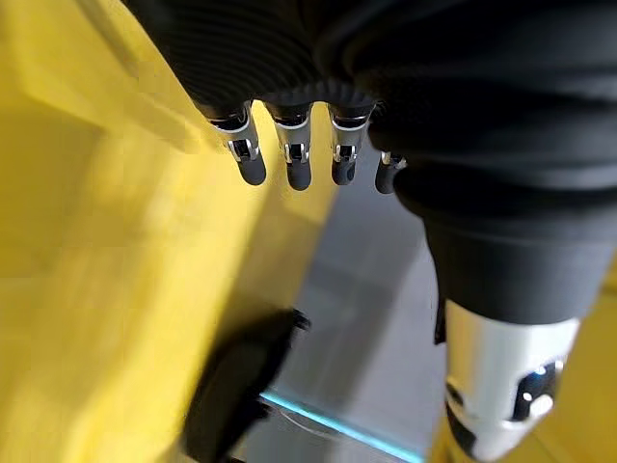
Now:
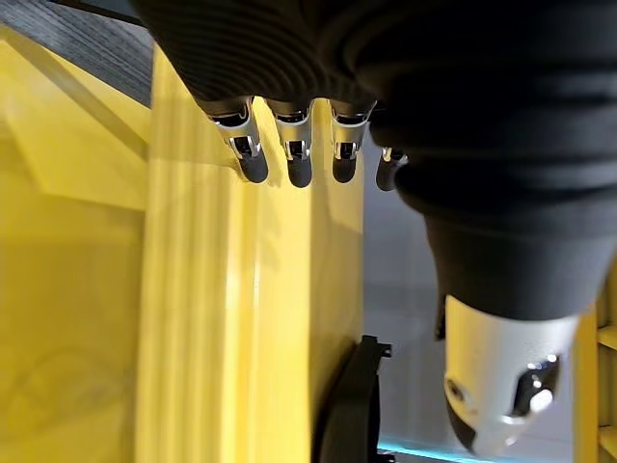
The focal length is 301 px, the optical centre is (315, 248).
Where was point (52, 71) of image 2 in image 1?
out of view
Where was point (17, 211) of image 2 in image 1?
out of view
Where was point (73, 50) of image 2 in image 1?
out of view
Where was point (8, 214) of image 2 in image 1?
out of view
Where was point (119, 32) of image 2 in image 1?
out of view
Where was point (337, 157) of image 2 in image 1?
on the gripper
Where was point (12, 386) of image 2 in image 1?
out of view
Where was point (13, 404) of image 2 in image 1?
out of view
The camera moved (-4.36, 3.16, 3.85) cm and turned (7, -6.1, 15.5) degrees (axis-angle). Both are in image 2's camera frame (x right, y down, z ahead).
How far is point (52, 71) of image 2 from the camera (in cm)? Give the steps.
Match in image 1: out of view, so can't triangulate
Depth by eye ≈ 35.8 cm
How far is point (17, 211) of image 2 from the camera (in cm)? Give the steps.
Match in image 1: out of view, so can't triangulate
Depth by eye ≈ 31.7 cm
